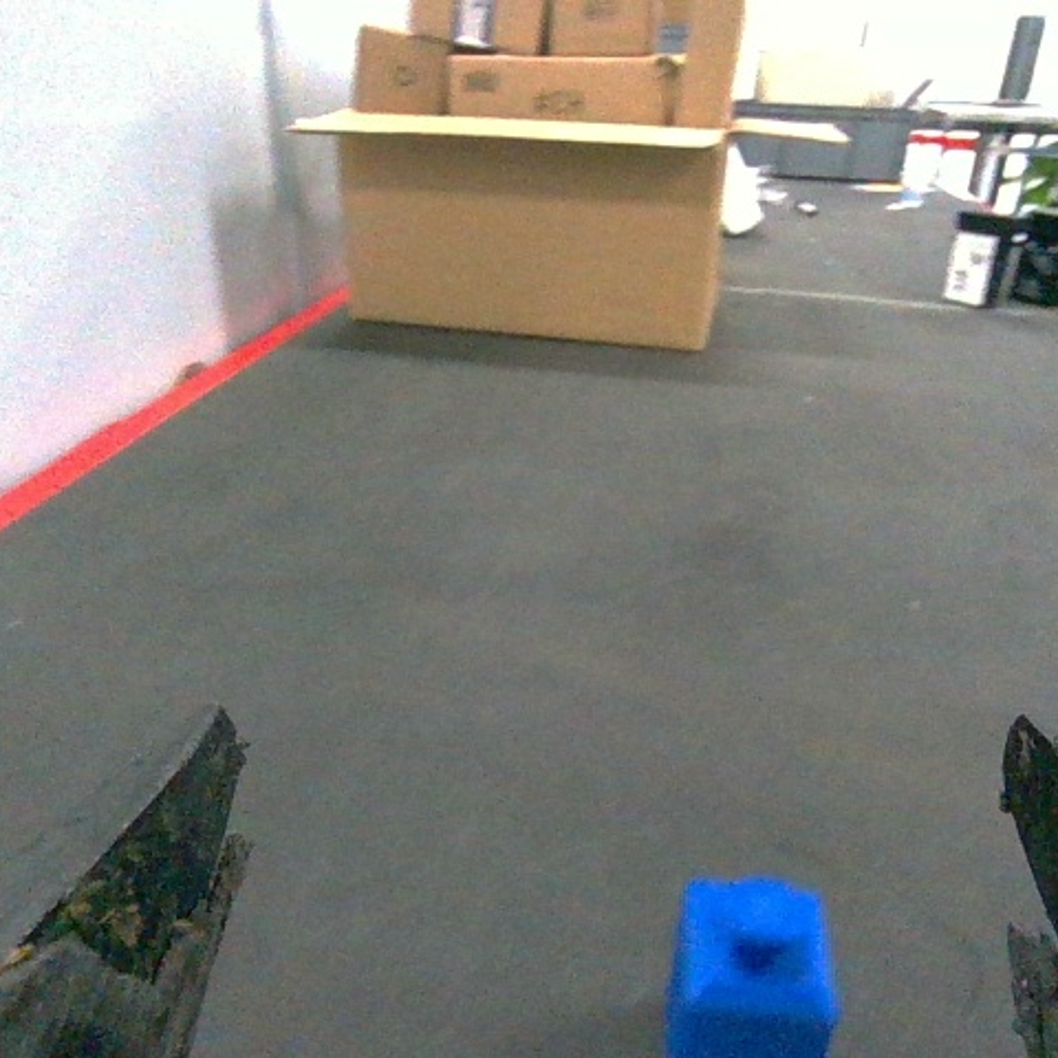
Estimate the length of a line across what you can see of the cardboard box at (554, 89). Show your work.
Actual span ≈ 26.0 cm
Endpoints: (450, 88), (675, 91)
Span in pixels = √((675 − 450)² + (91 − 88)²) = 225 px
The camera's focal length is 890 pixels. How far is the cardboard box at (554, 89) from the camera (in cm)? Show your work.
Distance from the camera = focal length × actual span ÷ span in pixels = 890 × 26.0 ÷ 225 = 102.8 cm
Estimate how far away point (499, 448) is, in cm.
80.7
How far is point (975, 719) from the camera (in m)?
0.493
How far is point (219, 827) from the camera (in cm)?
9.4
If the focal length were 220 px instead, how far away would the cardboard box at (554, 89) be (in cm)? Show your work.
Distance from the camera = focal length × actual span ÷ span in pixels = 220 × 26.0 ÷ 225 = 25.4 cm
